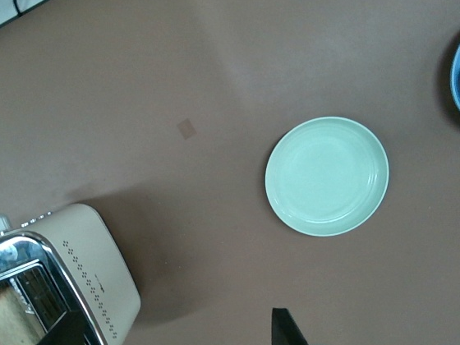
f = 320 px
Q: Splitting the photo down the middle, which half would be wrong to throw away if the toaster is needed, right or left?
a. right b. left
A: b
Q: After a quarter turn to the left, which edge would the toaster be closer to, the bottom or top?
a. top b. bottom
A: b
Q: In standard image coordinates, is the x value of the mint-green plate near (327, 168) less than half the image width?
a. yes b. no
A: b
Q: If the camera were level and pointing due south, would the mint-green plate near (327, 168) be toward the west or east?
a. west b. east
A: a
